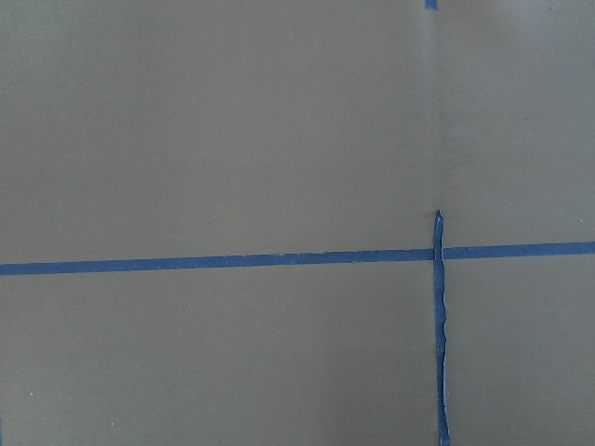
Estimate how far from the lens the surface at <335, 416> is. 14.9 inches
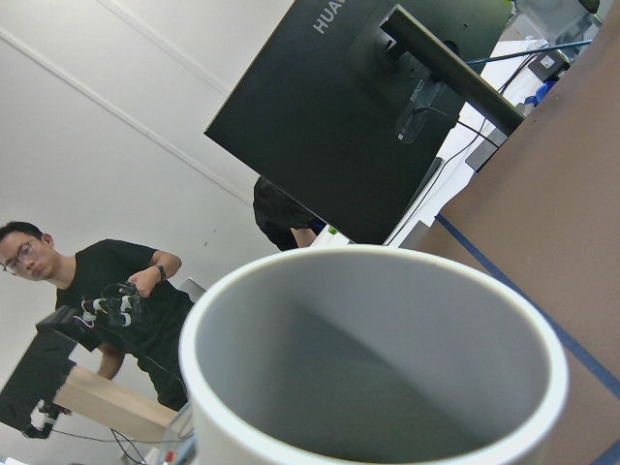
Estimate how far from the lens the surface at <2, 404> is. 55.9 inches
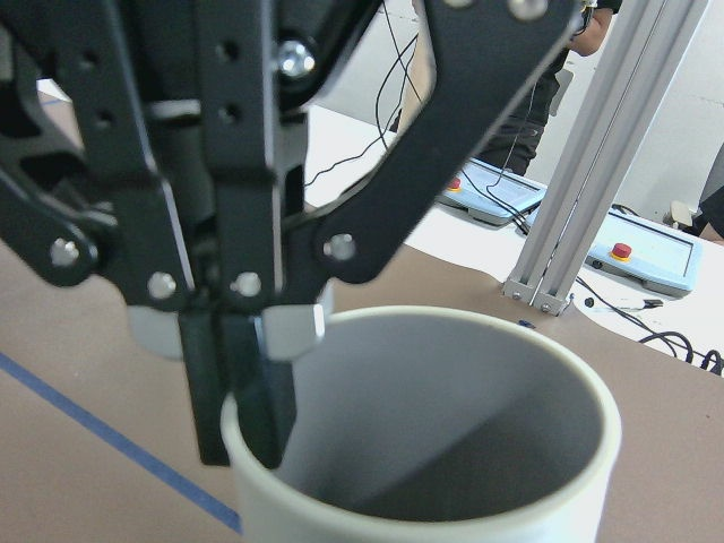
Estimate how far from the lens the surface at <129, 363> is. 16.6 inches
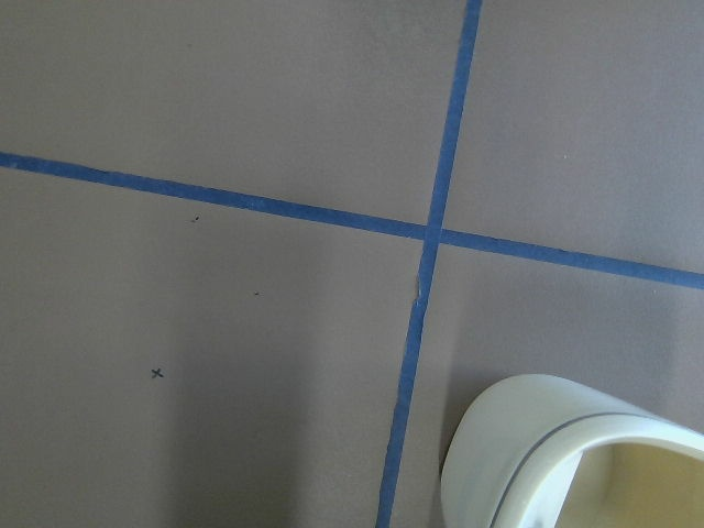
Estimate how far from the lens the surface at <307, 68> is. 13.6 inches
